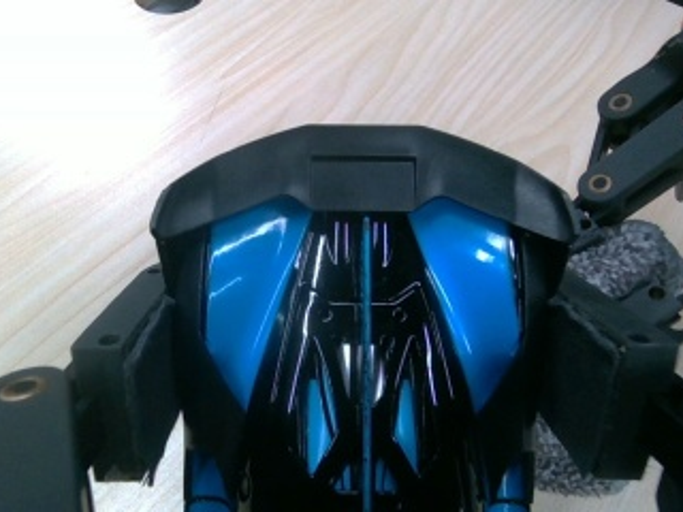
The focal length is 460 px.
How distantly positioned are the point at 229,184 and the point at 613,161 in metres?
0.100

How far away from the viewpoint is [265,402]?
7.6 centimetres

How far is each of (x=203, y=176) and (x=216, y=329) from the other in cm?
2.6

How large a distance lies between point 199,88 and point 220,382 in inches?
9.37

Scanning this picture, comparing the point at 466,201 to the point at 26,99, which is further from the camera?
the point at 26,99

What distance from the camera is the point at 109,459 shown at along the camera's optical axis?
67 mm

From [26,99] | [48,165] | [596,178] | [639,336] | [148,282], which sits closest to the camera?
[639,336]

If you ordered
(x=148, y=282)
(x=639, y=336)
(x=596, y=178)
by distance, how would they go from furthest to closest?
(x=596, y=178) > (x=148, y=282) > (x=639, y=336)

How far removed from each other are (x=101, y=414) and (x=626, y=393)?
0.073m

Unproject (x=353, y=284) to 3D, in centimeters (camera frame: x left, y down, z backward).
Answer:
(-0.2, 0.5, -7.7)

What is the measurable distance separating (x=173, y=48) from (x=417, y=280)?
27.7 cm

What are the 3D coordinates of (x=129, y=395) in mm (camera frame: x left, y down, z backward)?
(31, 20, -65)

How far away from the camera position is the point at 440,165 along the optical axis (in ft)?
0.252

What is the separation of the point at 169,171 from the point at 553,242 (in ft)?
0.682

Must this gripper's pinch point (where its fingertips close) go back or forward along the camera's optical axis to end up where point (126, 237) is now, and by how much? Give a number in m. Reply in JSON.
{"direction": "forward", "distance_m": 0.102}

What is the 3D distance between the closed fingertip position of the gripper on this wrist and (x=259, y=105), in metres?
0.189

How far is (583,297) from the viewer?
7.9cm

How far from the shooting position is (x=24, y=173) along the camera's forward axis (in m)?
0.228

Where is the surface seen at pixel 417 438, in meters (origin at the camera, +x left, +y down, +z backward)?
(-0.012, 0.030, -0.078)

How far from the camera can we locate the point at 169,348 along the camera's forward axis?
0.079m

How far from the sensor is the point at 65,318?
0.193 metres

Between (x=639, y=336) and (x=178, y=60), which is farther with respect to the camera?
(x=178, y=60)

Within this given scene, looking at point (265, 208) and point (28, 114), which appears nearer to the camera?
point (265, 208)

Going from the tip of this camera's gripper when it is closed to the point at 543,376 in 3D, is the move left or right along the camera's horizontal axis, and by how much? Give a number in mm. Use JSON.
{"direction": "right", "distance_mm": 34}

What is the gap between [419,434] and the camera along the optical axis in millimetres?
78

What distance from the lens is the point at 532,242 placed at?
0.078 metres

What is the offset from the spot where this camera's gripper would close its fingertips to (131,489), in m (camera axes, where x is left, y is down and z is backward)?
(0.078, 0.079, -0.051)
